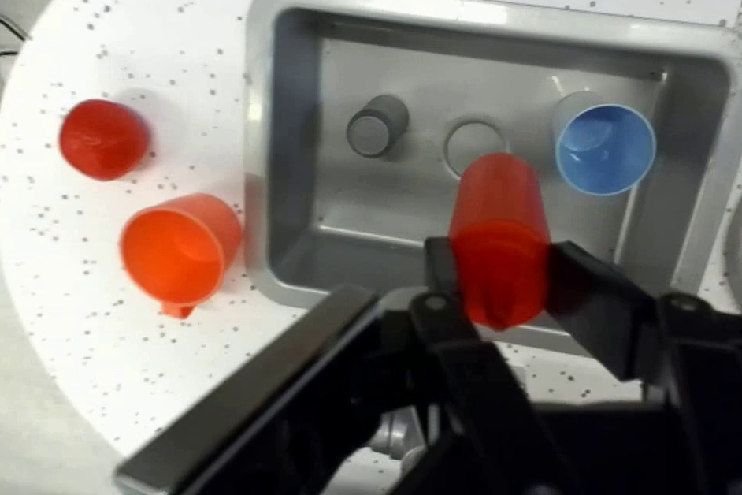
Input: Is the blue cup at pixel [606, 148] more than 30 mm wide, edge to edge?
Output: Yes
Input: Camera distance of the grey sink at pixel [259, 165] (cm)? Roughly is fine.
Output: Approximately 32 cm
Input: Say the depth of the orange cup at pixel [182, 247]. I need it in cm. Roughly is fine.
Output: Approximately 34 cm
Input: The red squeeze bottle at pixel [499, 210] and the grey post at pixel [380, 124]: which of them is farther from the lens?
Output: The grey post
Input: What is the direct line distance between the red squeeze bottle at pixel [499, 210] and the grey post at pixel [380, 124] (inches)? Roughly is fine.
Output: Approximately 6 in
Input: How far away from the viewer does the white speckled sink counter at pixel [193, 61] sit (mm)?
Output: Approximately 311 mm
